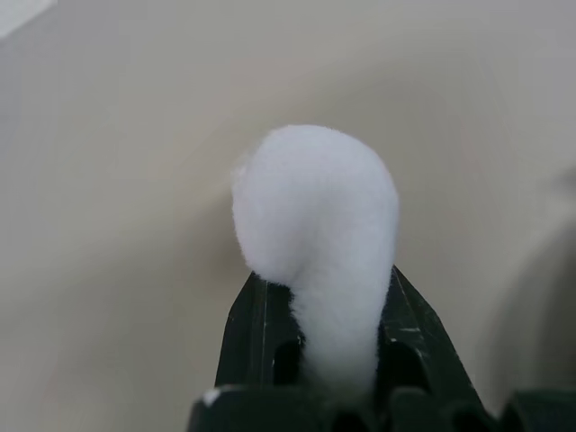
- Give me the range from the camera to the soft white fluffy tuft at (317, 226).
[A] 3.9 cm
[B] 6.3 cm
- [B]
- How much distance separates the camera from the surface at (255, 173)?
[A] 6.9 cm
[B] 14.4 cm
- [A]
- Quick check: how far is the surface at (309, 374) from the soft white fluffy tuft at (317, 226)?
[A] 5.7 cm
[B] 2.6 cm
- [B]
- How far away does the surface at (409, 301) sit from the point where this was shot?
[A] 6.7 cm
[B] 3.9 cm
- [A]
